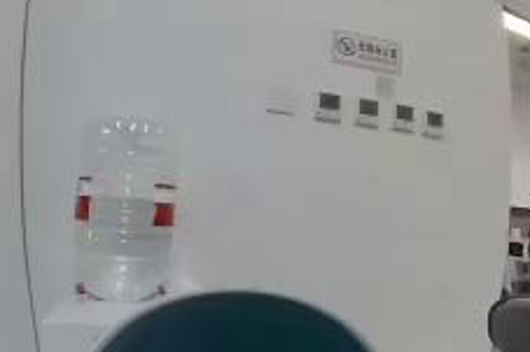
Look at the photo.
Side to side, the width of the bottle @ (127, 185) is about 0.230 metres.
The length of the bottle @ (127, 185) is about 0.425 metres.
